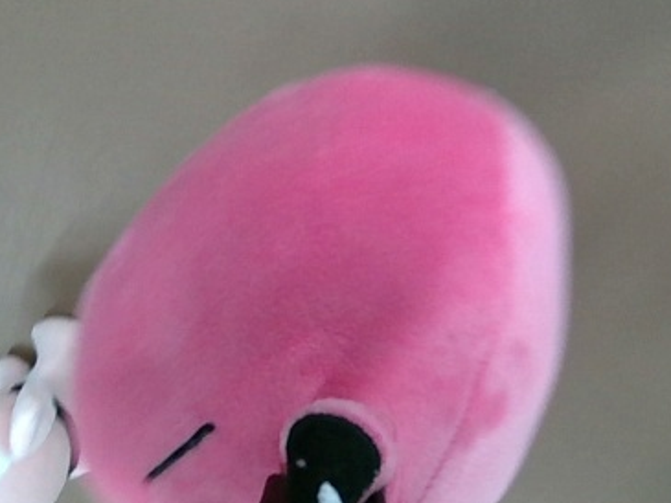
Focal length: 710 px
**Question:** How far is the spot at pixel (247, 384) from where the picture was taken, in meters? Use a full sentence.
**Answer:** The spot at pixel (247, 384) lies at roughly 0.170 m from the camera.

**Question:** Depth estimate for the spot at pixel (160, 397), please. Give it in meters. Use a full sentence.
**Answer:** The spot at pixel (160, 397) has a depth from the camera of 0.176 m.

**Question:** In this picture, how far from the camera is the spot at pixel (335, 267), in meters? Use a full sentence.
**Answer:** Relative to the camera, the spot at pixel (335, 267) sits at a depth of 0.179 m.

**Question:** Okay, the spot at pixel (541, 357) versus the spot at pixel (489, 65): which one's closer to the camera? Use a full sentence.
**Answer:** Of the spot at pixel (541, 357) and the spot at pixel (489, 65), the camera is closer to the spot at pixel (541, 357).

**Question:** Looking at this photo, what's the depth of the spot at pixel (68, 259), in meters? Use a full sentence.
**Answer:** Along the camera's viewing axis, the spot at pixel (68, 259) is 0.538 m out.

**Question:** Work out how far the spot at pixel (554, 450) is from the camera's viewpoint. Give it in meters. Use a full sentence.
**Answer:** Looking through the camera, the spot at pixel (554, 450) is about 0.610 m away.

